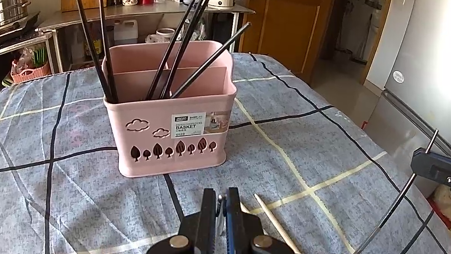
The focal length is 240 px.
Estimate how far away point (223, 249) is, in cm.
22.5
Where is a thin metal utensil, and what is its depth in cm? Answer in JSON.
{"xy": [189, 81], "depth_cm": 22.4}
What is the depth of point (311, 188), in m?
0.300
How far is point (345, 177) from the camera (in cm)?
32.0
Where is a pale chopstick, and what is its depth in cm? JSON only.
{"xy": [267, 212], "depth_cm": 26.6}
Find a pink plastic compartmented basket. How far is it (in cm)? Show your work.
Pixel: (159, 136)
Edges: (108, 112), (233, 103)
Span in the image = sqrt((233 - 108)**2 + (112 - 103)**2) = 125 px
Physical span ~ 13.8 cm
Distance = focal length * physical span / span in the image = 240 * 13.8 / 125 = 26.5 cm
